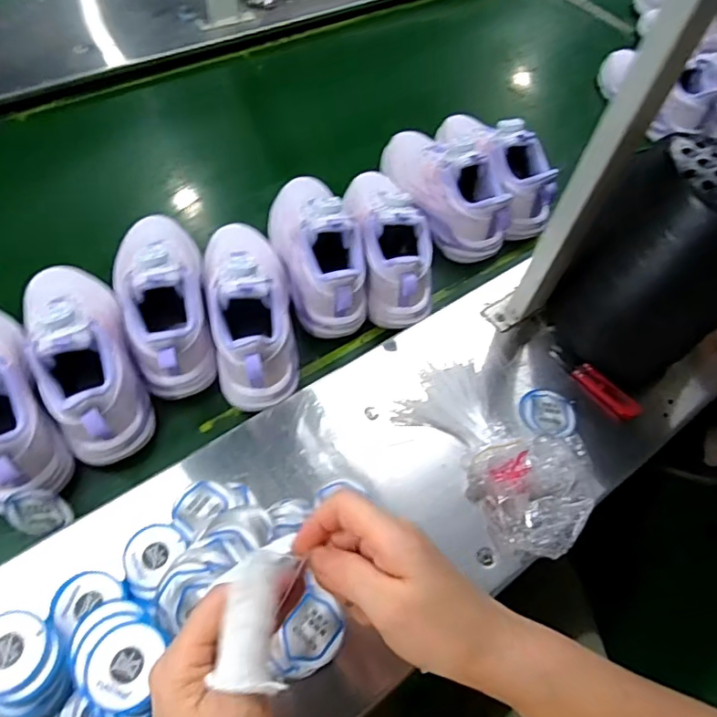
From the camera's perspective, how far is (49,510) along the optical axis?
44.4 cm

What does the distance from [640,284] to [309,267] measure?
0.313m

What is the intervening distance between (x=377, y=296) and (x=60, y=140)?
0.498 meters

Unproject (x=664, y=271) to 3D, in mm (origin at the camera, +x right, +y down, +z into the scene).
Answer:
(272, -78, 483)

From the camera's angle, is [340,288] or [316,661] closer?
[316,661]

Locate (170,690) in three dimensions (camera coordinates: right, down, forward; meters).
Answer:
(-0.087, 0.154, 0.260)

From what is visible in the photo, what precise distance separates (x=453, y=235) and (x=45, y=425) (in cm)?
45.4

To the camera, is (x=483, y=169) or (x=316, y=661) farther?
(x=483, y=169)

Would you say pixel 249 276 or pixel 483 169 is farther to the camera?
pixel 483 169

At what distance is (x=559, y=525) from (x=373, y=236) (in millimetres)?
316

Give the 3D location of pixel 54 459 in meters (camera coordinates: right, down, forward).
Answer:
(-0.249, 0.082, 0.452)

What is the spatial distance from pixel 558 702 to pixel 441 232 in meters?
0.487

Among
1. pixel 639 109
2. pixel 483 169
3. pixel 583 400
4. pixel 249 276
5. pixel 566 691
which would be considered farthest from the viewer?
pixel 483 169

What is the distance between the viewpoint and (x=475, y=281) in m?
0.624

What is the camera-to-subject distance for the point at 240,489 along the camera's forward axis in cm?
46.0

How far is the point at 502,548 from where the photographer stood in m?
0.466

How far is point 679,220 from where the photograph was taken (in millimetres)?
459

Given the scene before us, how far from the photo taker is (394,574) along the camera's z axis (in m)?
0.279

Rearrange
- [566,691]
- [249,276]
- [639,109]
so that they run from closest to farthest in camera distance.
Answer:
[566,691], [639,109], [249,276]

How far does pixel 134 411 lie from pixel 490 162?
46.5 centimetres

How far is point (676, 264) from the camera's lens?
47.2 centimetres

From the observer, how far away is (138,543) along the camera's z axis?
1.404 feet

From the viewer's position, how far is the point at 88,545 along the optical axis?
427 millimetres
